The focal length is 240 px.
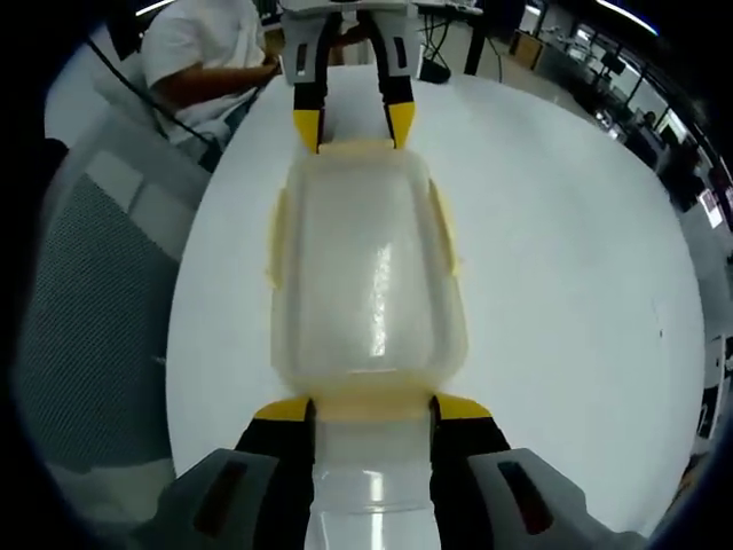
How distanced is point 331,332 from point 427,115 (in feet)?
0.892

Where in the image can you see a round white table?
[574,264]

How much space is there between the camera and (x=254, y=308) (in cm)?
16.2

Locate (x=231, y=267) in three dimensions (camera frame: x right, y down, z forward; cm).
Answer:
(-11.1, -1.2, 17.3)

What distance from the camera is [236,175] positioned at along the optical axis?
207mm

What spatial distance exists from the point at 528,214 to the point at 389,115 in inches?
6.13

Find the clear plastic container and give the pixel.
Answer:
[368, 275]

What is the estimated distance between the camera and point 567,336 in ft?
0.502

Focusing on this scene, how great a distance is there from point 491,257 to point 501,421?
0.126m

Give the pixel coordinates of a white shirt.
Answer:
(206, 52)

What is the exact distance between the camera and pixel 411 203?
0.583 ft

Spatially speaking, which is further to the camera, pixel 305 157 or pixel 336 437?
pixel 305 157

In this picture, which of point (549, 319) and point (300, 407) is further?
point (549, 319)

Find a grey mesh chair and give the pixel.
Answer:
(92, 309)

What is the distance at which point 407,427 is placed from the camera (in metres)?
0.126

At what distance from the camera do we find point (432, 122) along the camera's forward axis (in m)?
0.236

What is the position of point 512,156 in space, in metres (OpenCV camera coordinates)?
(0.167, -0.148, 0.221)

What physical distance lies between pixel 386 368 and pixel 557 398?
147 mm

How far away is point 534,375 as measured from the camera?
0.474ft

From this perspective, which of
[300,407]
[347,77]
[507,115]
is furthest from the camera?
[347,77]

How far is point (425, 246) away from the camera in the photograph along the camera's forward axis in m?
0.168
